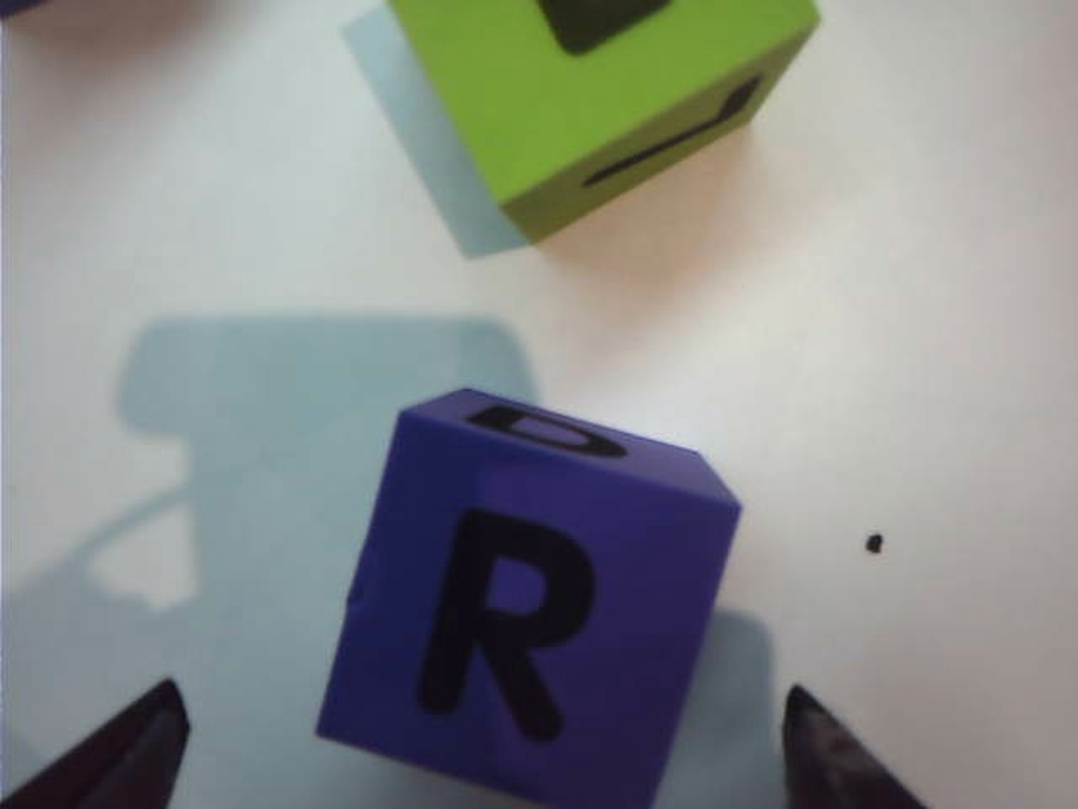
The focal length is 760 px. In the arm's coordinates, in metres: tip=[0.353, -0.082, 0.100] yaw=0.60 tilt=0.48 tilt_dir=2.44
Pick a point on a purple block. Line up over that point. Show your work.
Purple block: pixel (531, 597)
Where the gripper would land: (509, 654)
Gap right in the picture ~ 0.003 m
Gap up in the picture ~ 0.009 m
Picture right, in the arm's axes = (cos(yaw), sin(yaw)) = (cos(0.60), sin(0.60)) = (0.825, 0.565)
Picture up, in the arm's axes = (-sin(yaw), cos(yaw)) = (-0.565, 0.825)
Move = gap right * picture right + gap up * picture up = 0.003 * (0.825, 0.565) + 0.009 * (-0.565, 0.825) = (-0.003, 0.009) m
New position = tip + move = (0.353, -0.082) + (-0.003, 0.009) = (0.350, -0.073) m
Length of the move = sqrt((-0.003)**2 + 0.009**2) = 0.009 m
Lined up before moving (within 0.02 m)? 0.009 < 0.02, so yes
